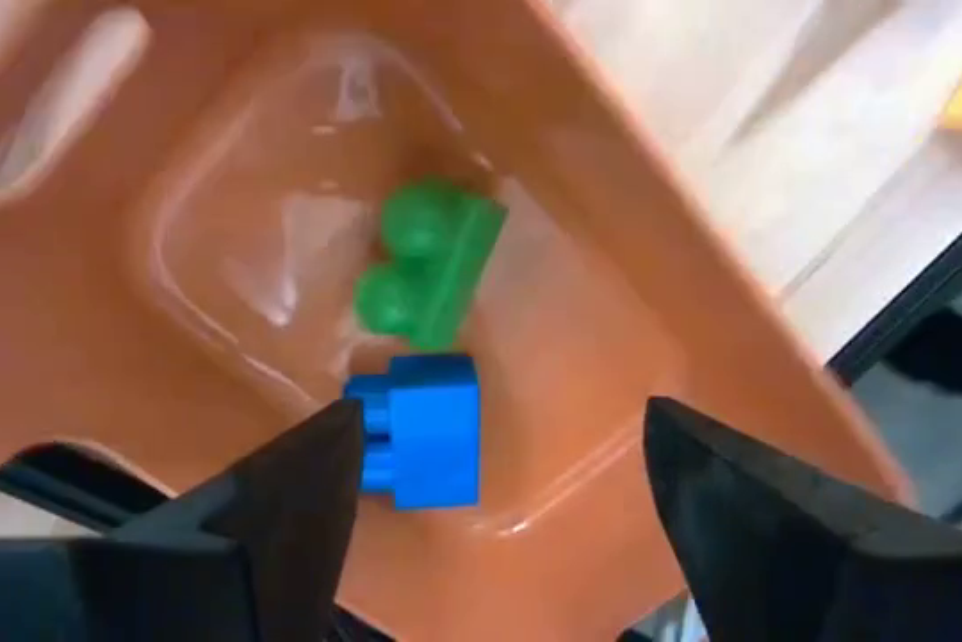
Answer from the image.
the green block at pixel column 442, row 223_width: 40 mm
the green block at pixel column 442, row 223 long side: 65 mm
